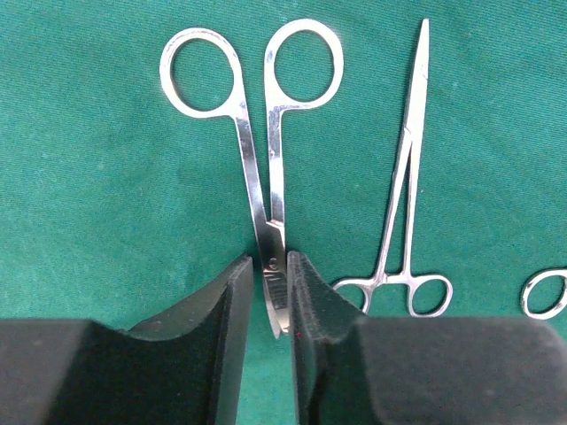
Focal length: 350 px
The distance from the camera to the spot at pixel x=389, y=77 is 12.0 centimetres.
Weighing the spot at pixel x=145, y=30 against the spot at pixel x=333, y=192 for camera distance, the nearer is the spot at pixel x=145, y=30.
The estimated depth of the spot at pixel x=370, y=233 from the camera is 14.6 centimetres.
